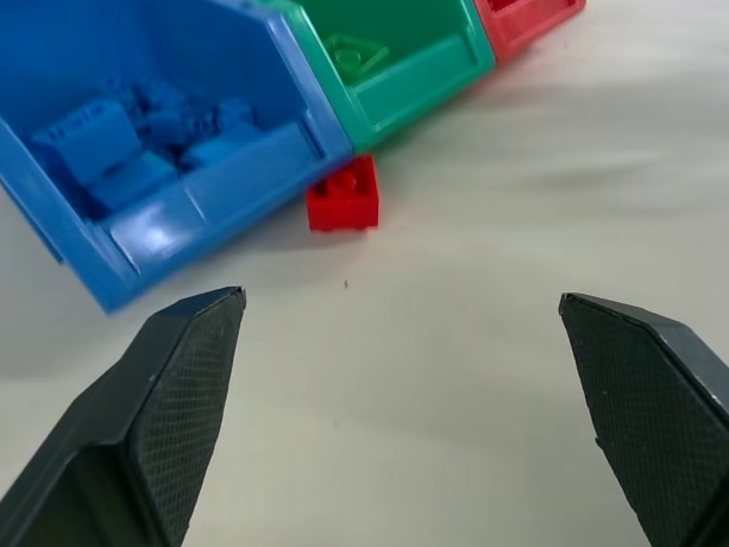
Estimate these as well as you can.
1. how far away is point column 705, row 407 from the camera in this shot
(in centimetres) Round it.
6 cm
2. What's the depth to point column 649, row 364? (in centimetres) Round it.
7 cm
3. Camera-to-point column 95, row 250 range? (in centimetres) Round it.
16 cm
